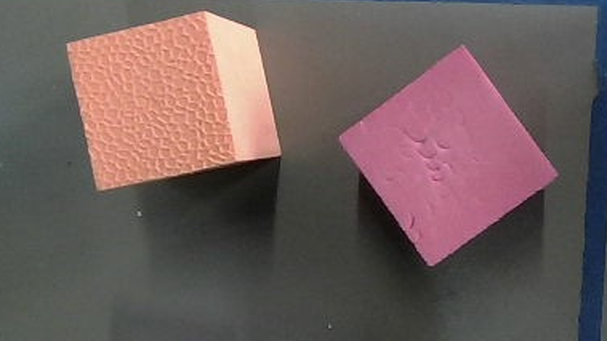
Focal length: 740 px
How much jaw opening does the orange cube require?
The orange cube: about 7.9 cm.
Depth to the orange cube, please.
The camera is 28.8 cm from the orange cube.
